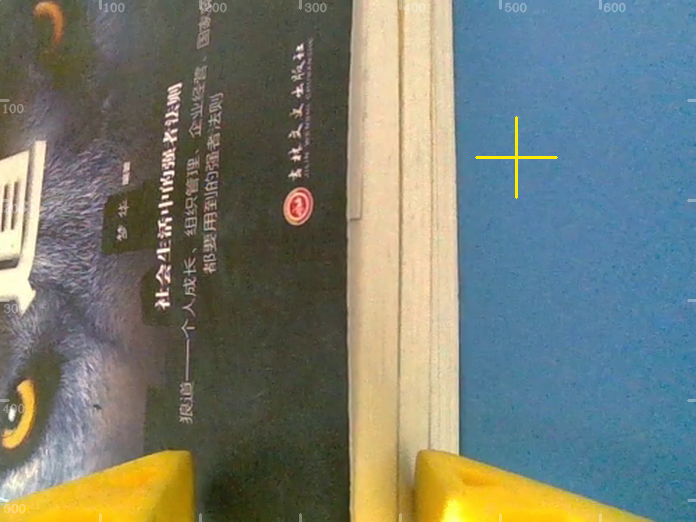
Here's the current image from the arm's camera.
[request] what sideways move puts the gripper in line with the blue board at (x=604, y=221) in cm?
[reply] Right: 5.7cm.
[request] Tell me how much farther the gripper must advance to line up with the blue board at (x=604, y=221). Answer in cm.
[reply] 2.9cm.
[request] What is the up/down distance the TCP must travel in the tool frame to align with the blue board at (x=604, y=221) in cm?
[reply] Up: 3.6cm.
